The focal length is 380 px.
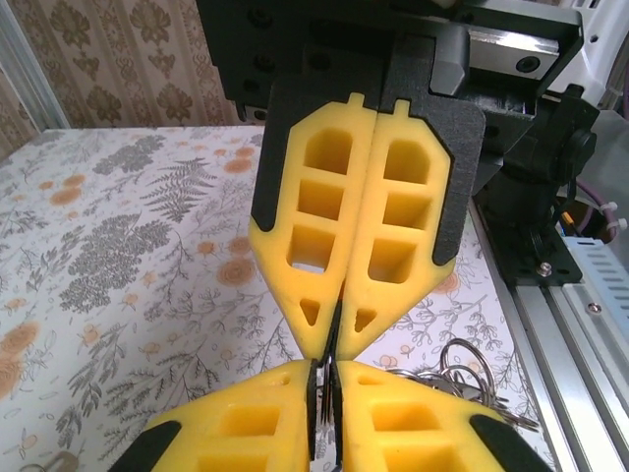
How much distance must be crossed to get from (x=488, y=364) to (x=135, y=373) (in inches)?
11.30

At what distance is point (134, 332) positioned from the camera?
0.344 m

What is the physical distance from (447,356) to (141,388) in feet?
0.814

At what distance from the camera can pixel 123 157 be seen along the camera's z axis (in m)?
0.600

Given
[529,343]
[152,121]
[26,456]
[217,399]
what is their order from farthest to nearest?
[152,121]
[529,343]
[26,456]
[217,399]

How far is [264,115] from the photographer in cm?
13.6

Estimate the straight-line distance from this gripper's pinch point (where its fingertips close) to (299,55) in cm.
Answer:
8.6

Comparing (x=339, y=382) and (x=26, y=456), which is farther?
(x=26, y=456)

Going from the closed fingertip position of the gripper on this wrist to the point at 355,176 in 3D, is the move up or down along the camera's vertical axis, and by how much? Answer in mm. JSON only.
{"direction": "up", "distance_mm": 49}

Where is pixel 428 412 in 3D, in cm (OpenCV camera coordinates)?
(1.9, 3.0, 6.5)

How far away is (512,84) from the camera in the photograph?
0.376ft

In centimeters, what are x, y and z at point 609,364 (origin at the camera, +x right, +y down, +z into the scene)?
(22.8, 10.0, 29.6)

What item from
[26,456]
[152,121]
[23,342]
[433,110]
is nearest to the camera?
[433,110]

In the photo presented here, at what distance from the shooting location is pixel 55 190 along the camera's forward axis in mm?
537

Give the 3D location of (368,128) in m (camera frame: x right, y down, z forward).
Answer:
(0.012, -0.026, 0.093)

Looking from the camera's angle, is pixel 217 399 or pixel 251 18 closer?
pixel 217 399

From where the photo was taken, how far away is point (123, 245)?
0.438m

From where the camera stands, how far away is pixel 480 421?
6.1 centimetres

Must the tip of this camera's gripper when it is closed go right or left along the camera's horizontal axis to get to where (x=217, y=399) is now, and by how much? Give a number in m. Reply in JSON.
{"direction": "left", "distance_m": 0.020}

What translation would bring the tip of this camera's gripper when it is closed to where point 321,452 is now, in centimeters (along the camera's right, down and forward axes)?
(0.1, 11.4, 16.7)

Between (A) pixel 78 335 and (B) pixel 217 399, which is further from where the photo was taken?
(A) pixel 78 335

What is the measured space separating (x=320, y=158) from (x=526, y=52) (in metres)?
0.064

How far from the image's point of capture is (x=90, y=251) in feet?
1.423

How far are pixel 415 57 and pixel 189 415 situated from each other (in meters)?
0.092

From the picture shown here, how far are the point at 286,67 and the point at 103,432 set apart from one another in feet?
0.969

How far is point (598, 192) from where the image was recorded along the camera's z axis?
472 millimetres

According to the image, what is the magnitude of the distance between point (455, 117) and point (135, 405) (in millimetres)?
310
